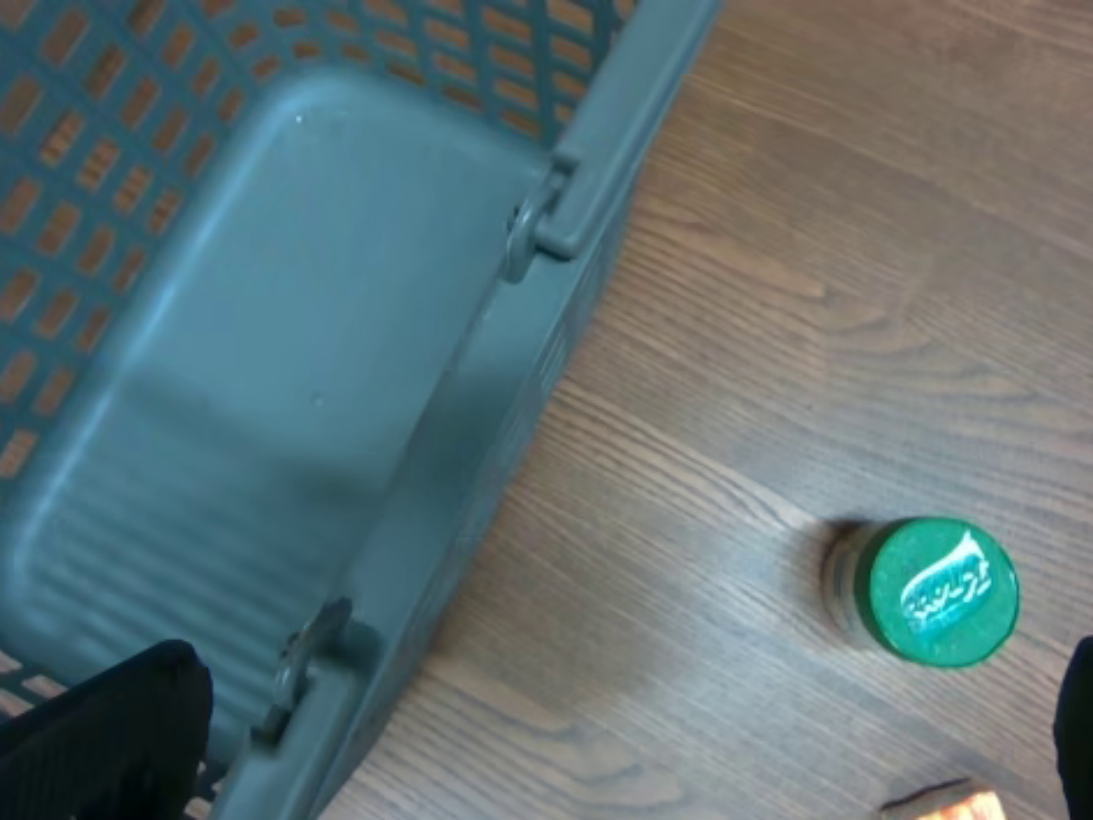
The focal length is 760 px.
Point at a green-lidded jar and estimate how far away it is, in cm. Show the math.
Location: (918, 570)
Endpoints: (921, 520), (921, 663)
Apparent span = 663 - 520 = 143 px
Actual span ~ 6.1 cm
Distance from the camera = focal length * actual span / apparent span = 760 * 6.1 / 143 = 32.4 cm
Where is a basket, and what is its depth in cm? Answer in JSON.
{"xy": [248, 216], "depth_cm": 44.5}
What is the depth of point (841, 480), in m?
0.419
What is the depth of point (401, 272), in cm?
43.6
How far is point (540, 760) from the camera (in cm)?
39.7
